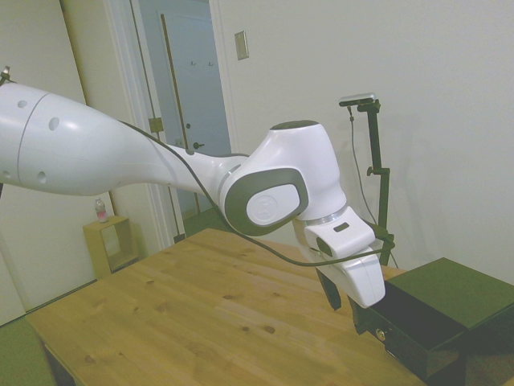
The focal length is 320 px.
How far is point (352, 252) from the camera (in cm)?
40.2
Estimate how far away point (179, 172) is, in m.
0.473
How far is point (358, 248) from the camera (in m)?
0.403
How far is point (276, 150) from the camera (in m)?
0.404
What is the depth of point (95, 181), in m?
0.350
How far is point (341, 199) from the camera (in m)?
0.441
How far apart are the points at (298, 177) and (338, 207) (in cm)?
8.0
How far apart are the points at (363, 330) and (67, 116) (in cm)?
49.2
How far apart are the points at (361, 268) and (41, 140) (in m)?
0.387
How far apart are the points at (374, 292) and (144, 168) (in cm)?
35.0
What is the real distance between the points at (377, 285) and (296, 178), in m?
0.176
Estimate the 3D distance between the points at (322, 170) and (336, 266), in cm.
14.7
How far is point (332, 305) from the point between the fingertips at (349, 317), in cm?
3.9
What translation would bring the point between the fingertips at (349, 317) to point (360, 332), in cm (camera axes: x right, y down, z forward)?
0.2, 0.5, -4.9
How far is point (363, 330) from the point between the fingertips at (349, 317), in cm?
5.0
